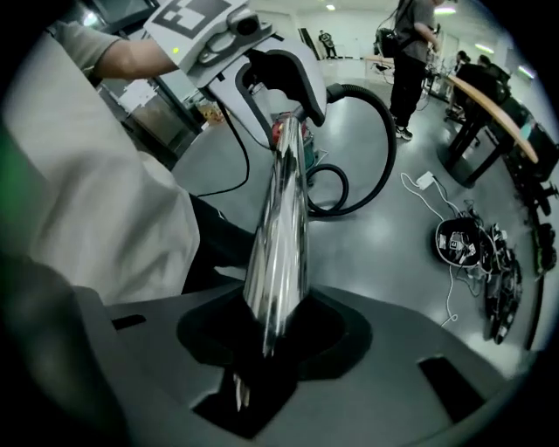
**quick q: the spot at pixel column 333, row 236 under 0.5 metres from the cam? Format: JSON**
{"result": false}

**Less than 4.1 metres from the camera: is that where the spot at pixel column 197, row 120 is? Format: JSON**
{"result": true}

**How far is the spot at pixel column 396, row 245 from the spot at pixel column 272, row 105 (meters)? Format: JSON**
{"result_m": 2.61}

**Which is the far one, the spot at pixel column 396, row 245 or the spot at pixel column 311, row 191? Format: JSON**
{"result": "spot at pixel column 311, row 191"}

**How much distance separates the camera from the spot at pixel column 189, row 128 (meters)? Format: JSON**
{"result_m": 2.06}

